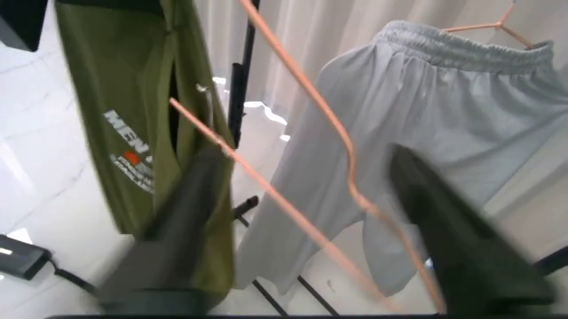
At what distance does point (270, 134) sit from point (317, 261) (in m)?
0.82

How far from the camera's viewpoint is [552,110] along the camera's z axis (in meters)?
0.47

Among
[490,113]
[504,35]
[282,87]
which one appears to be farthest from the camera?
[282,87]

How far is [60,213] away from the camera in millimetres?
1123

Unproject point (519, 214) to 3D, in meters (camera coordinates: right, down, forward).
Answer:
(0.866, 0.205, 1.047)

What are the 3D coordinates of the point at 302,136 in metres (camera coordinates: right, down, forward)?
(0.031, -0.038, 0.476)

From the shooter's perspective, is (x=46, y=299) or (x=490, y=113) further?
(x=46, y=299)

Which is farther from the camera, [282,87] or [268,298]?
[282,87]

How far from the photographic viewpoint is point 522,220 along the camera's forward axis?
1.05 meters

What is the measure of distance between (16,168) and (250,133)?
108.7 centimetres

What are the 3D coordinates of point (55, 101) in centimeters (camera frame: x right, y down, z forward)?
(-123.5, -31.3, 153.7)

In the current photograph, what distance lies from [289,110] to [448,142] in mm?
1256

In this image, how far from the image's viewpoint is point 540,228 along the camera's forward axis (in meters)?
1.02

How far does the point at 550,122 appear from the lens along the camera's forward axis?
19.20 inches

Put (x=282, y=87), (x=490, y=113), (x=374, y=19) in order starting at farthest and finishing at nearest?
(x=282, y=87) → (x=374, y=19) → (x=490, y=113)

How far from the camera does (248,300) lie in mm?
1049

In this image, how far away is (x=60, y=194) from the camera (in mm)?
1177

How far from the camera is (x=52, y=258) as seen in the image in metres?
1.01

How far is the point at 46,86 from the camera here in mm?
1602

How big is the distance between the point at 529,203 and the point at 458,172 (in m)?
0.71

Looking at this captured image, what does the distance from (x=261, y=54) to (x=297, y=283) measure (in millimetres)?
1240

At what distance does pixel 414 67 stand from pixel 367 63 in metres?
0.06

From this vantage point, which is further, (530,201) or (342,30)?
(342,30)
